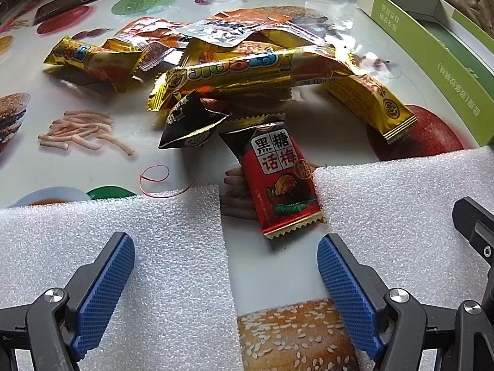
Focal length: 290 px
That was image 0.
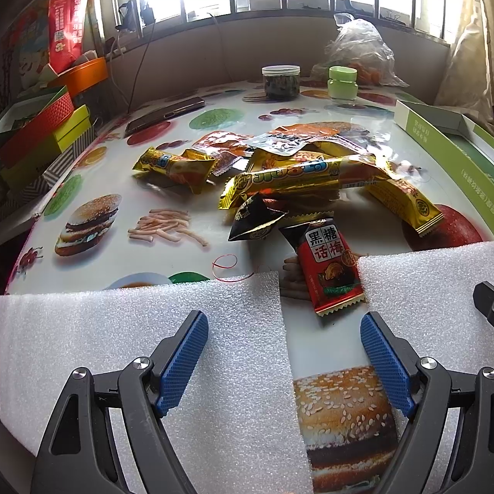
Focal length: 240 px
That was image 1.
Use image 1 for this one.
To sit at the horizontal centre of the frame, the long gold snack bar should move left.
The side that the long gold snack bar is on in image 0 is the right.
